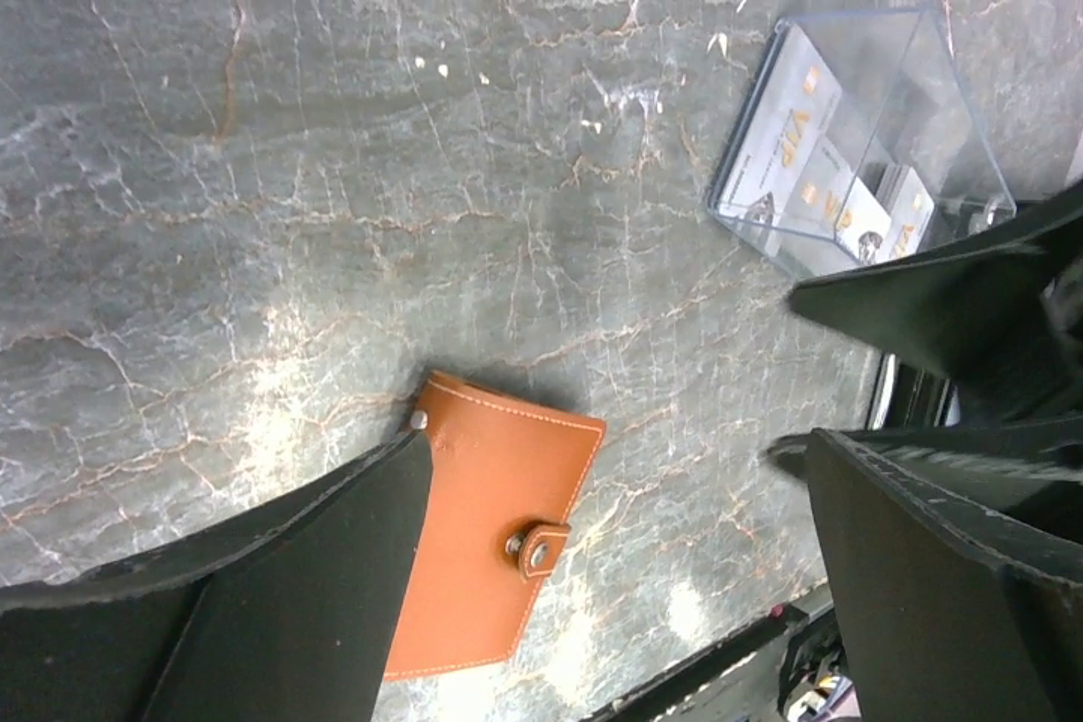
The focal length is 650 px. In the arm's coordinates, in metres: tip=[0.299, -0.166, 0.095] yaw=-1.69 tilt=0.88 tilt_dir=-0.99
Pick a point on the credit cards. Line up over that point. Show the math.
Credit cards: at (797, 124)
Spot straight below the gripper: (432, 350)
Gap right in the picture ≈ 0.194 m
Gap up in the picture ≈ 0.068 m
Picture right, in the arm's axes = (cos(yaw), sin(yaw)) = (cos(-1.69), sin(-1.69)) = (-0.119, -0.993)
Picture up, in the arm's axes = (-sin(yaw), cos(yaw)) = (0.993, -0.119)
Move = gap right × picture right + gap up × picture up = 0.194 × (-0.119, -0.993) + 0.068 × (0.993, -0.119) = (0.044, -0.201) m
New position = tip + move = (0.299, -0.166) + (0.044, -0.201) = (0.343, -0.367) m
Distance to move = √(0.044² + (-0.201)²) = 0.206 m
Lined up already (within 0.02 m)? 0.206 ≥ 0.02, so no
